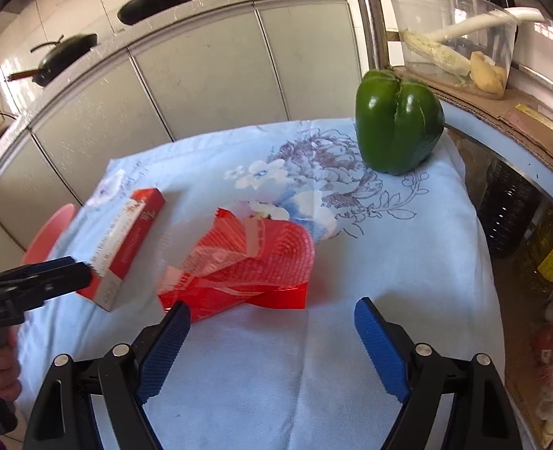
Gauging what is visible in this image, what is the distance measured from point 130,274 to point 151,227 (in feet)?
0.184

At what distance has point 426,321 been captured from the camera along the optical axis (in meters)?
0.104

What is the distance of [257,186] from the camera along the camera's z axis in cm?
21.6

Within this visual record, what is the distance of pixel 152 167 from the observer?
12.01 inches

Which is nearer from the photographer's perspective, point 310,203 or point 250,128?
point 310,203

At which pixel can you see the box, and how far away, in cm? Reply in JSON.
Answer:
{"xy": [126, 249], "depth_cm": 18.9}

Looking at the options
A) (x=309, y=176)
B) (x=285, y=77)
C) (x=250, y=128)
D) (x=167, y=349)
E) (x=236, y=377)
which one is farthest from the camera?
(x=285, y=77)

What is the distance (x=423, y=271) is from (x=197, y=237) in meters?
0.173

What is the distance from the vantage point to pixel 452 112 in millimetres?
215

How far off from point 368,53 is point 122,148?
70.2cm

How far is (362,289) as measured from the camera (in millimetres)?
129

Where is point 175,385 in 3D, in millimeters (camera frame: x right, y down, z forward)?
(-63, 98, 112)

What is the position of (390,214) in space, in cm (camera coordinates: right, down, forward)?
(8.3, -0.8, 15.9)

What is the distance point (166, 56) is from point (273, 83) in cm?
36.3

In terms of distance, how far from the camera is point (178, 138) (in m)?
0.676

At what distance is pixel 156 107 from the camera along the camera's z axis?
1.902 ft

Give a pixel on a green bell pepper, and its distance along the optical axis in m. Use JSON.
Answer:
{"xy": [398, 122], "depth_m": 0.139}

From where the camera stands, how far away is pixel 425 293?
11.5 cm

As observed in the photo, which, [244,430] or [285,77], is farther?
[285,77]

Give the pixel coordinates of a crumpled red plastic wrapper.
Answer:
(241, 264)
